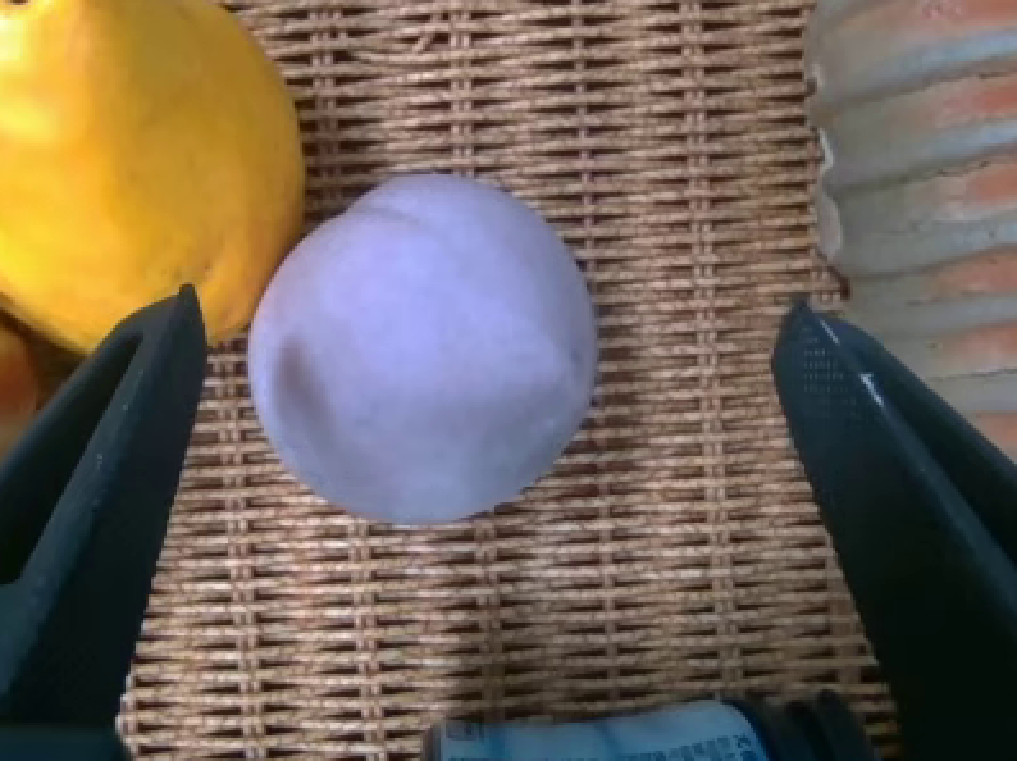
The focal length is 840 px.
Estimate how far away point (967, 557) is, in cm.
8.2
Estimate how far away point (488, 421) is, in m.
0.146
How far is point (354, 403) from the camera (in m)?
0.147
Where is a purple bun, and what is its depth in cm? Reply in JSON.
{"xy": [421, 347], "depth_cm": 14.4}
